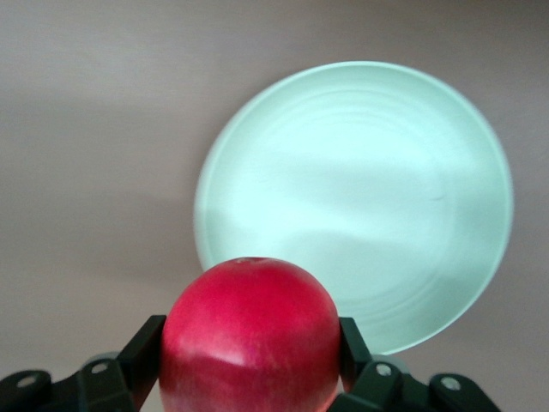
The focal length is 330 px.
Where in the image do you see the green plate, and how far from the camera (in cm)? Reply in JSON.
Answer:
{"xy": [412, 154], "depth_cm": 25.2}

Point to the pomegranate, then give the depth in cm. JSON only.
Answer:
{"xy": [250, 339], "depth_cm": 11.1}

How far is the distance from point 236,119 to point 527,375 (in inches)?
13.31

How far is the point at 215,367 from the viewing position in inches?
4.28

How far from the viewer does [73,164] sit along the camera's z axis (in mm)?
267

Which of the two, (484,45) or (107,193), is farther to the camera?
(107,193)

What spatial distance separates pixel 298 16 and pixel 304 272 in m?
0.189

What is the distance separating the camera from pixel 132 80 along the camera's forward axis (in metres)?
0.250

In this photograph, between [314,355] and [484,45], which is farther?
[484,45]

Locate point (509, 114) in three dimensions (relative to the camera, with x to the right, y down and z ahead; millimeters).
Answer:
(174, -69, 245)

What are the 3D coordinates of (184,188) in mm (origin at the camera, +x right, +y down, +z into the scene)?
(-75, -15, 269)

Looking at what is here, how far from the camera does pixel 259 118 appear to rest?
0.795 ft

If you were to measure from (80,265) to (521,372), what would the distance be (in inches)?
15.89

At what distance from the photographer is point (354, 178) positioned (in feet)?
0.849

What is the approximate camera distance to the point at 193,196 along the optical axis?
270 millimetres

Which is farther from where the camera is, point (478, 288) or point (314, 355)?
point (478, 288)

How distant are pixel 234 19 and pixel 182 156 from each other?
0.108 meters

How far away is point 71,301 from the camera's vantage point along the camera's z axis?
0.297 meters

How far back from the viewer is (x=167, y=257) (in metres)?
0.283
